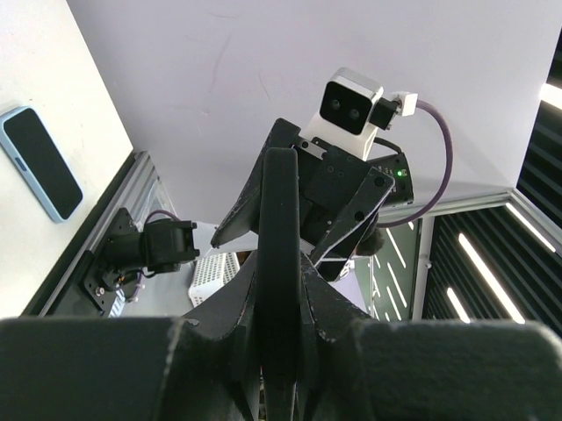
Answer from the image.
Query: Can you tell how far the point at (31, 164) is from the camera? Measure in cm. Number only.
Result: 43.0
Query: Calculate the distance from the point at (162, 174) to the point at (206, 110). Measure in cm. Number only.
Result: 20.8
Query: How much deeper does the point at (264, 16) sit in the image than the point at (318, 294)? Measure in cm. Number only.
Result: 55.7
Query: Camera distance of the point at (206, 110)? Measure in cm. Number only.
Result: 76.2
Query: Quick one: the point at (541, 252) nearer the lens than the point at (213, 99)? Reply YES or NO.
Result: NO
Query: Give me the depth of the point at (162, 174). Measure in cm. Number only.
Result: 85.7
